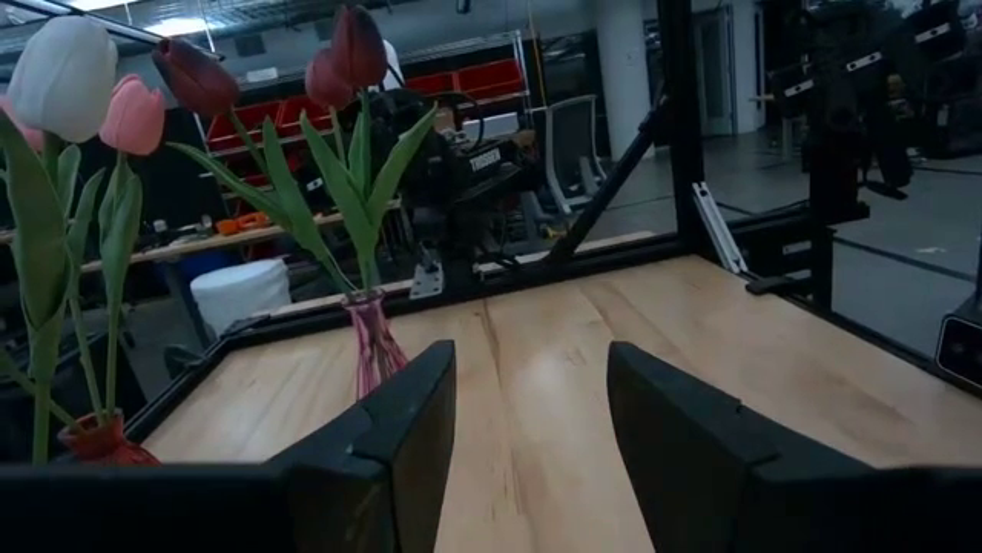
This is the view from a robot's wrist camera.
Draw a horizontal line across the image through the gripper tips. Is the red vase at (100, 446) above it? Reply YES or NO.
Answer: NO
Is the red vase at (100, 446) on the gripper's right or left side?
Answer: left
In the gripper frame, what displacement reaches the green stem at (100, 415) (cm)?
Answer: left: 29.0 centimetres; down: 15.3 centimetres; forward: 19.7 centimetres
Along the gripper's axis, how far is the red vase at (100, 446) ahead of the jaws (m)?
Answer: ~0.184 metres
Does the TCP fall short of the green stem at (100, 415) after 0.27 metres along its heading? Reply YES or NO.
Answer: NO
